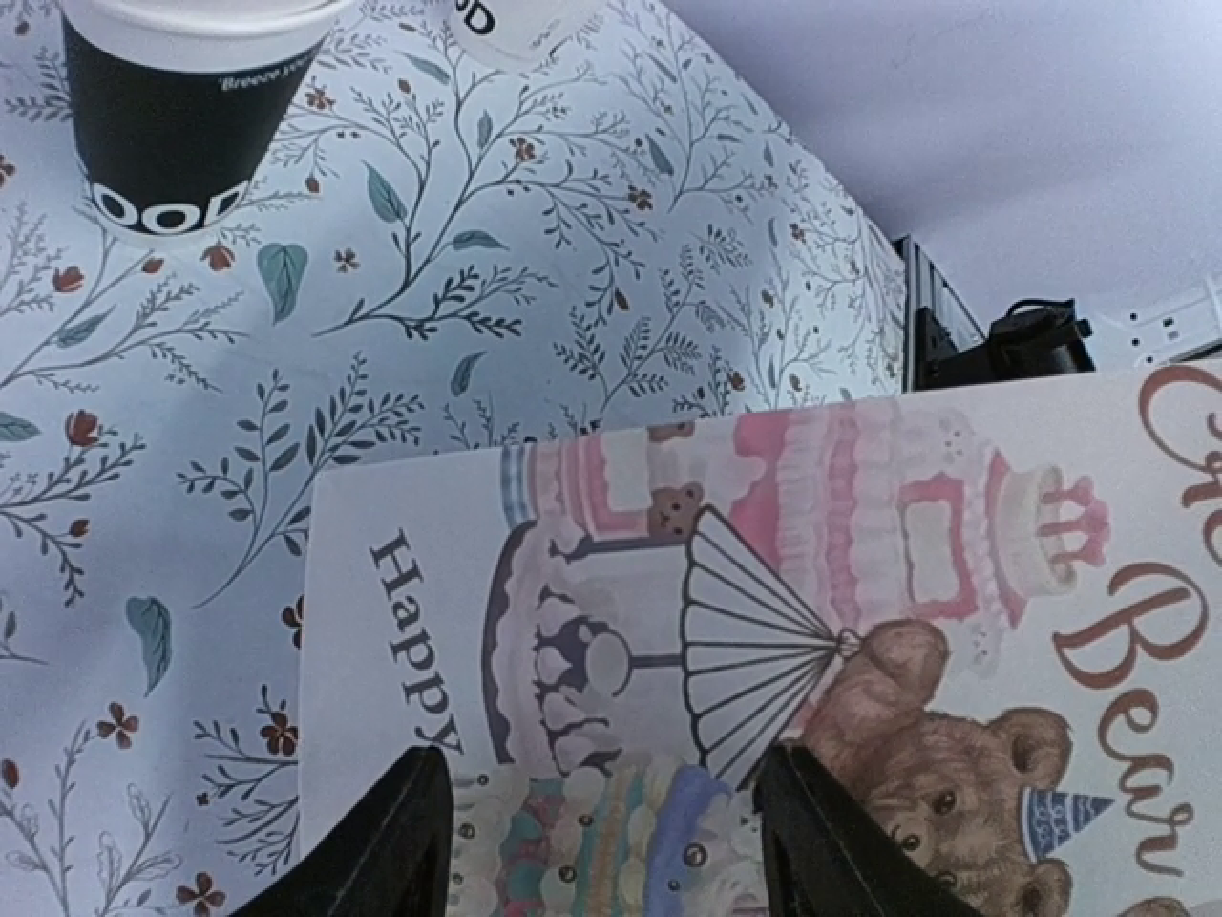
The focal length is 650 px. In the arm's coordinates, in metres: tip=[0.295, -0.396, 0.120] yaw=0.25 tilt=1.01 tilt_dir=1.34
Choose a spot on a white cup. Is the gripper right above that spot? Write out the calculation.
White cup: at (510, 37)
Going straight down, the gripper lands at: (507, 763)
Offset right in the image ≈ 0.004 m
Offset up in the image ≈ 0.321 m
Image right, in the arm's axes = (cos(yaw), sin(yaw)) = (cos(0.25), sin(0.25)) = (0.969, 0.247)
Image up, in the arm's axes = (-sin(yaw), cos(yaw)) = (-0.247, 0.969)
Move = offset right × image right + offset up × image up = 0.004 × (0.969, 0.247) + 0.321 × (-0.247, 0.969) = (-0.075, 0.312) m
New position = tip + move = (0.295, -0.396) + (-0.075, 0.312) = (0.220, -0.084) m
Distance to move = √((-0.075)² + 0.312²) = 0.321 m
Lined up (within 0.02 m)? 0.321 ≥ 0.02, so no
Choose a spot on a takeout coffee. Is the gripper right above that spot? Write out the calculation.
Takeout coffee: at (180, 85)
Going straight down, the gripper lands at: (507, 763)
Offset right in the image ≈ -0.103 m
Offset up in the image ≈ 0.136 m
Image right, in the arm's axes = (cos(yaw), sin(yaw)) = (cos(0.25), sin(0.25)) = (0.969, 0.247)
Image up, in the arm's axes = (-sin(yaw), cos(yaw)) = (-0.247, 0.969)
Move = offset right × image right + offset up × image up = -0.103 × (0.969, 0.247) + 0.136 × (-0.247, 0.969) = (-0.133, 0.106) m
New position = tip + move = (0.295, -0.396) + (-0.133, 0.106) = (0.162, -0.290) m
Distance to move = √((-0.133)² + 0.106²) = 0.170 m
Lined up (within 0.02 m)? 0.170 ≥ 0.02, so no
